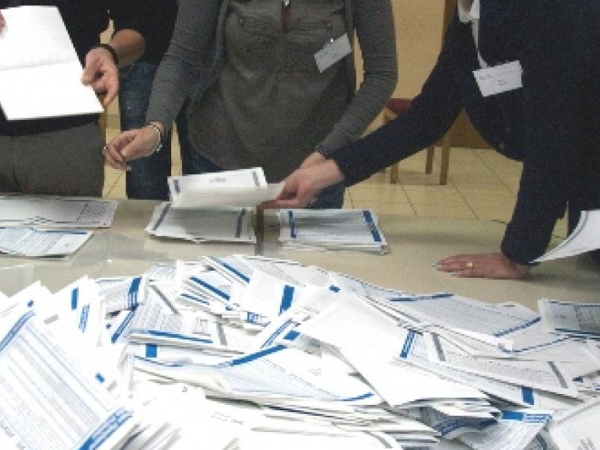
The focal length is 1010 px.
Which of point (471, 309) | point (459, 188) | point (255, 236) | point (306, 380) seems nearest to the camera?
point (306, 380)

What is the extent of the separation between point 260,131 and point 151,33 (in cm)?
37

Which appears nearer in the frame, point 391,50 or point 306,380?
point 306,380

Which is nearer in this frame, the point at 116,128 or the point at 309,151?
the point at 309,151

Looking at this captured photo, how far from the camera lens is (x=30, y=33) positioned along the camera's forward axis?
2.14 meters

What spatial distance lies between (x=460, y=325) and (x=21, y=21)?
3.75 ft

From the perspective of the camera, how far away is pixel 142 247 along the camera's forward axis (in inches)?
81.1

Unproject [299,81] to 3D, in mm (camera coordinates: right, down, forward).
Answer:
(-2, -356, 2482)

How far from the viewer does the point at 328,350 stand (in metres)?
1.49

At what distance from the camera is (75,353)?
45.1 inches

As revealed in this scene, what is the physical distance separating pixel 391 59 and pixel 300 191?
1.52ft

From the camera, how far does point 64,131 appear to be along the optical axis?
235 cm

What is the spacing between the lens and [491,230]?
2423mm

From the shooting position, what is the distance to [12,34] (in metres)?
2.11

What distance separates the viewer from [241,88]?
2496mm

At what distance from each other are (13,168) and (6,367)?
1299 millimetres

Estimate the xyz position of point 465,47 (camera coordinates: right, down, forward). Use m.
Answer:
(0.35, -0.38, 2.14)

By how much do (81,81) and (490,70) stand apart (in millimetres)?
863

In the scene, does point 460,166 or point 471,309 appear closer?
point 471,309

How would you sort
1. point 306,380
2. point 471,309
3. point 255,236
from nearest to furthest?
point 306,380
point 471,309
point 255,236

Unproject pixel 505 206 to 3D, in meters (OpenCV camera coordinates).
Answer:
(1.13, -0.11, 5.63)

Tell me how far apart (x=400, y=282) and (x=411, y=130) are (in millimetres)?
480

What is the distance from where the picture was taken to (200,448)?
1052 mm
